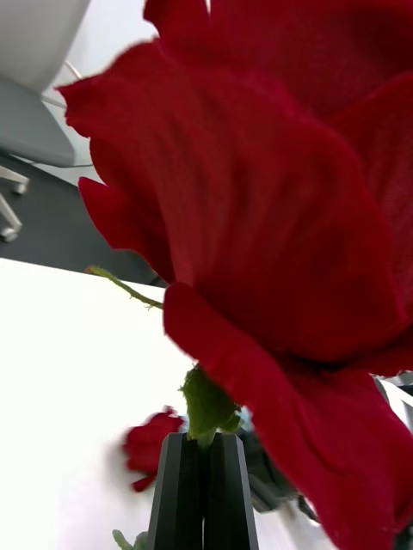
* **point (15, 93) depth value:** 1.32 m
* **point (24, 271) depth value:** 0.48 m
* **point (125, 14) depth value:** 1.30 m
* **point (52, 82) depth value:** 1.36 m
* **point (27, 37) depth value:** 1.21 m
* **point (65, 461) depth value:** 0.36 m
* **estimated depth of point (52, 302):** 0.48 m
